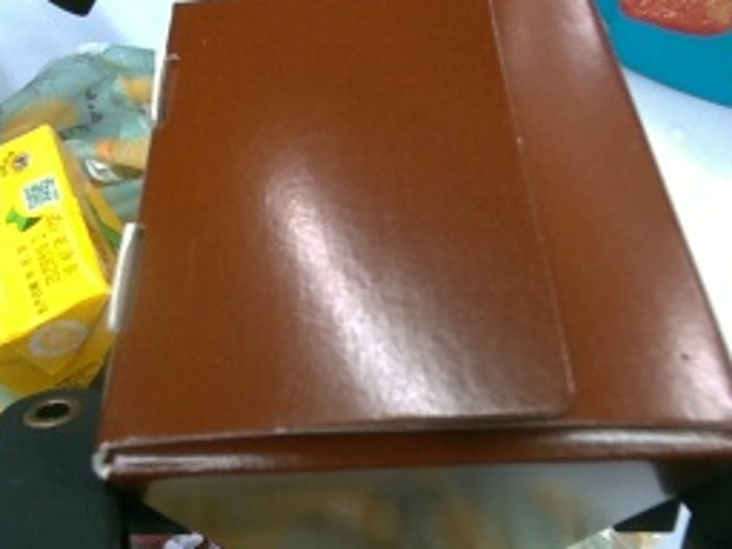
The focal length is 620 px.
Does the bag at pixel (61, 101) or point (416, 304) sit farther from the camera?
The bag at pixel (61, 101).
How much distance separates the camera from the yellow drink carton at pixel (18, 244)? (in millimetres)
About 160 millimetres.
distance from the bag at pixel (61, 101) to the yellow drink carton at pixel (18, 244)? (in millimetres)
About 130 millimetres.
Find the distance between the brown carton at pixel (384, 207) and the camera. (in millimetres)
About 72 millimetres.
